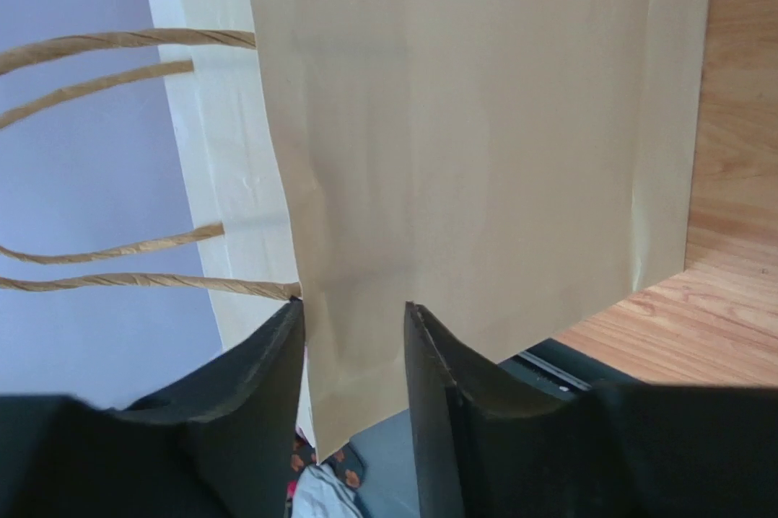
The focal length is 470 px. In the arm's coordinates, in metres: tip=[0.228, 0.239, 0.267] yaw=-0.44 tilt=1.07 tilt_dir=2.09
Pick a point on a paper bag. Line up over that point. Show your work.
Paper bag: pixel (461, 141)
Spot straight below the gripper: (704, 203)
Offset right in the image ≈ -0.024 m
Offset up in the image ≈ 0.046 m
Image right, in the arm's axes = (cos(yaw), sin(yaw)) = (cos(-0.44), sin(-0.44)) = (0.905, -0.426)
Image up, in the arm's axes = (-sin(yaw), cos(yaw)) = (0.426, 0.905)
Move = offset right · image right + offset up · image up = -0.024 · (0.905, -0.426) + 0.046 · (0.426, 0.905) = (-0.002, 0.052) m
Target = tip + move = (0.228, 0.239) + (-0.002, 0.052) = (0.226, 0.291) m
Distance to move = √((-0.002)² + 0.052²) = 0.052 m
Lined up before the move (within 0.02 m)? 0.052 ≥ 0.02, so no
